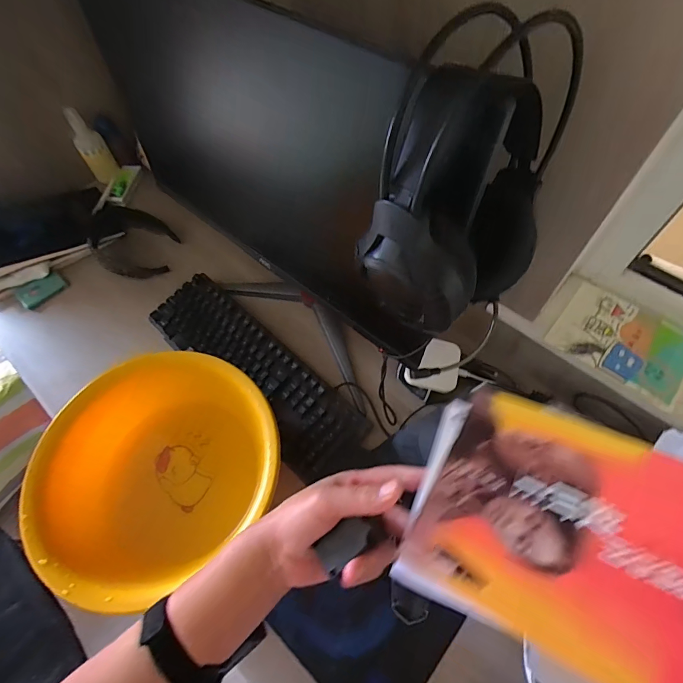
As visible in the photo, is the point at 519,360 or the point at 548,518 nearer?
the point at 548,518

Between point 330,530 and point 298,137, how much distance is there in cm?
74.5

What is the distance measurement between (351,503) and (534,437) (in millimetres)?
146

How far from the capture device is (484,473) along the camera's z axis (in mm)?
292

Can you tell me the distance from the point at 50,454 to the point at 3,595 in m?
0.576

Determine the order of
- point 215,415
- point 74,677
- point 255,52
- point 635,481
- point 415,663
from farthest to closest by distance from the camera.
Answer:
point 255,52
point 215,415
point 415,663
point 74,677
point 635,481

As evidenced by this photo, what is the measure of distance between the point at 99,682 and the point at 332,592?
0.287 meters

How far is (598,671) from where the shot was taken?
21.5 centimetres

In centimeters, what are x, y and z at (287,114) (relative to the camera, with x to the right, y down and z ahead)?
(-10.5, -44.0, 77.0)

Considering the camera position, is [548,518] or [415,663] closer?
[548,518]

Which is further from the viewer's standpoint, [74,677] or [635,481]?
[74,677]

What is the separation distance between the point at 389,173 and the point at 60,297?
0.783 metres

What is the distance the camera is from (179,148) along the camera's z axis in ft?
2.202

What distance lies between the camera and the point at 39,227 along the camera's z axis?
80.3 cm

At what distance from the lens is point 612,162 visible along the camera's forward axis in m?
0.372

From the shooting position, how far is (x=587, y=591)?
9.31 inches

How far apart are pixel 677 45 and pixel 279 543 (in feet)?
1.558

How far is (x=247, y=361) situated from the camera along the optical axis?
0.667 metres

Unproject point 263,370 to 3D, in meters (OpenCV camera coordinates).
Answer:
(-0.129, 0.048, 0.657)

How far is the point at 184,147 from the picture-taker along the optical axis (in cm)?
67.7

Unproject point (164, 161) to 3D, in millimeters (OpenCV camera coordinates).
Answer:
(-294, -299, 658)

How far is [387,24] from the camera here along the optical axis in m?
0.443

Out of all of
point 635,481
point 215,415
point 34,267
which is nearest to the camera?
point 635,481
